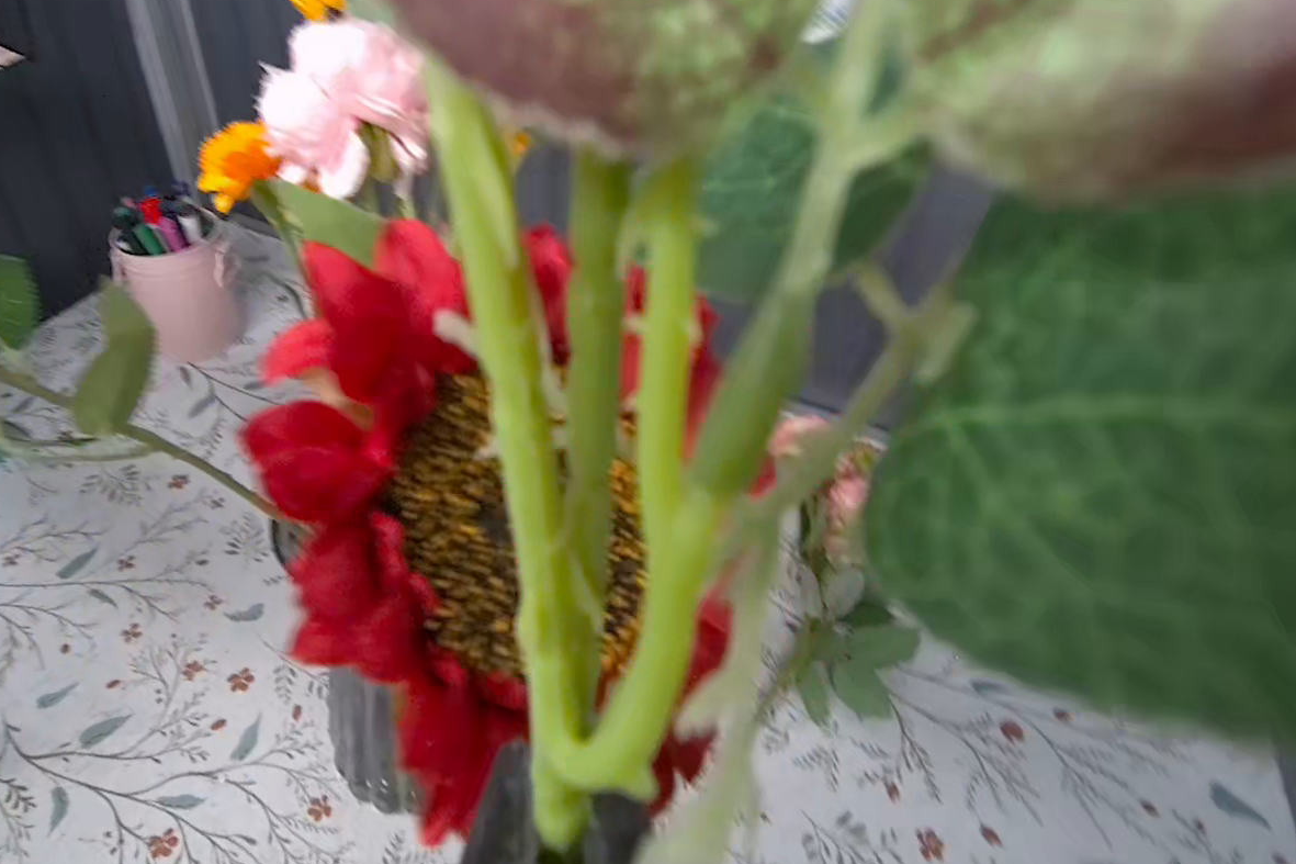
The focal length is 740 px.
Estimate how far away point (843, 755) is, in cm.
49.1
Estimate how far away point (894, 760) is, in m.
0.491
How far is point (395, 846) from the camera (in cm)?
43.9
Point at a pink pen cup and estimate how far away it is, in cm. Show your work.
Position in the image: (180, 284)
Edge pixels: (169, 253), (197, 362)
Span in pixels = sqrt((197 - 169)**2 + (362 - 253)**2) = 113 px
True span ~ 10.9 cm
Depth = focal length * true span / span in pixels = 740 * 10.9 / 113 = 71.4 cm
